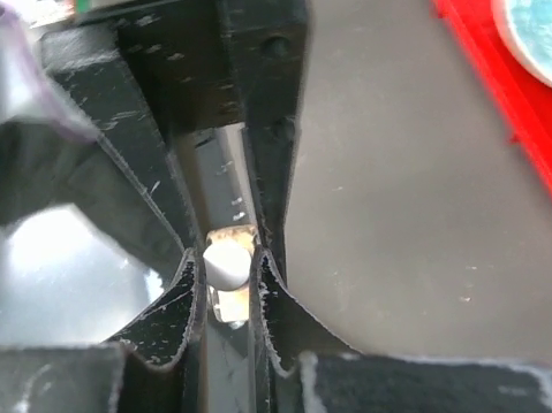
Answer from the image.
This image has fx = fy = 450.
Q: Does the spot at pixel column 414, row 31 or the spot at pixel column 123, row 144 sit farther from the camera?
A: The spot at pixel column 414, row 31
Q: Does the spot at pixel column 74, row 198 or the spot at pixel column 511, row 262 sit farther from the camera?
A: The spot at pixel column 74, row 198
Q: Next, the distance between the spot at pixel column 414, row 31 and the spot at pixel column 511, row 262.
A: 9.6 inches
Q: What depth would a depth sensor at the camera report for the spot at pixel column 93, row 150?
A: 19.3 inches
Q: What's the camera's distance to the spot at pixel column 409, row 228?
A: 17.2 inches
Q: How far back from the lens is the spot at pixel column 357, row 288?
A: 17.4 inches
Q: Based on this photo, what's the distance between the spot at pixel column 93, row 150 and the spot at pixel column 409, row 228?
A: 13.5 inches
